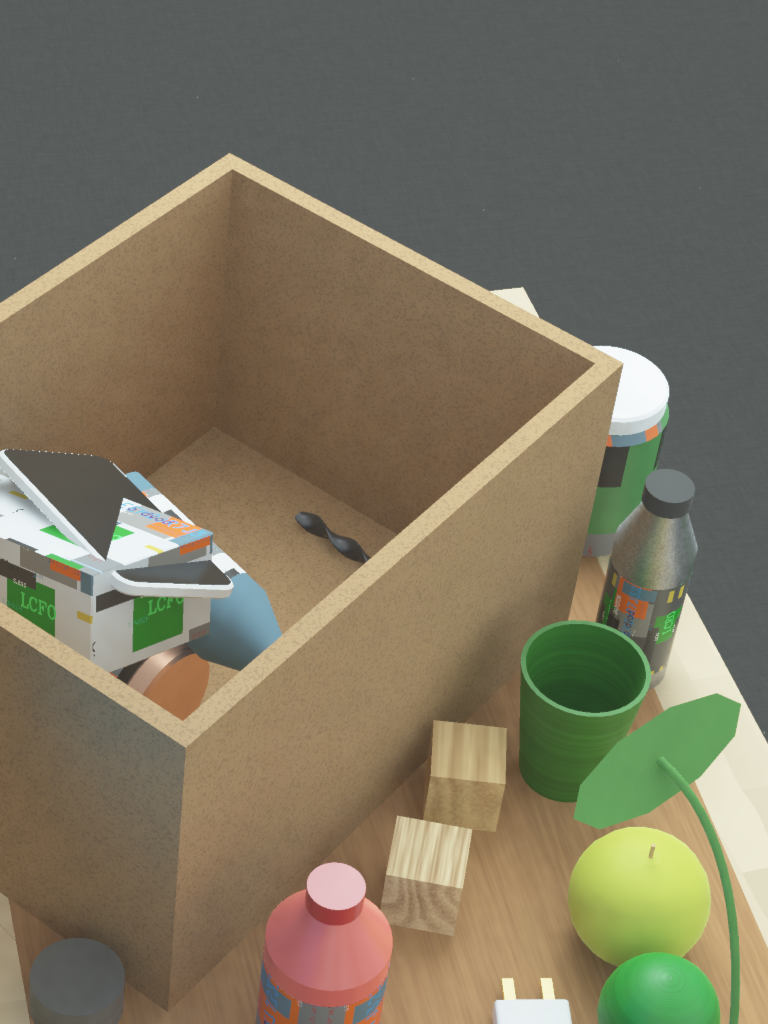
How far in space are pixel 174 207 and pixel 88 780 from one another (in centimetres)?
40.8

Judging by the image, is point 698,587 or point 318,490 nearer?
point 318,490

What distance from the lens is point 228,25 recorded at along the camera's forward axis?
11.615 feet

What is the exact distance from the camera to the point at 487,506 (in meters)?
1.372

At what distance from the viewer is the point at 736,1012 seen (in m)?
1.063

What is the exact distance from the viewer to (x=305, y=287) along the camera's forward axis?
1.561 metres

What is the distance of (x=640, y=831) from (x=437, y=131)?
213.9cm

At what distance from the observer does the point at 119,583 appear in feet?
4.241

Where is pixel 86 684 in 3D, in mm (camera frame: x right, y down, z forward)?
(-148, 86, 1218)

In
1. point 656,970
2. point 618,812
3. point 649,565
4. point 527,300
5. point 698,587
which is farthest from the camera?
point 698,587

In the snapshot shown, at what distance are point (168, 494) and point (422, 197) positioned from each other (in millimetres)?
1704

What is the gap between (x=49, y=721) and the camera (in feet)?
4.130

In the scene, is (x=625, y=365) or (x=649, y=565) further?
(x=625, y=365)

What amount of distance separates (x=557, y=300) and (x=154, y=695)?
5.916ft

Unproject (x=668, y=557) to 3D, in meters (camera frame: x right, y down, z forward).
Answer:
(0.171, 0.027, 1.476)

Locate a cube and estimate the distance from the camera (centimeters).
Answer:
[425,875], 137.4 centimeters

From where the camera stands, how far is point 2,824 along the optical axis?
134.7 centimetres

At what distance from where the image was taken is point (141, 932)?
131.5 centimetres
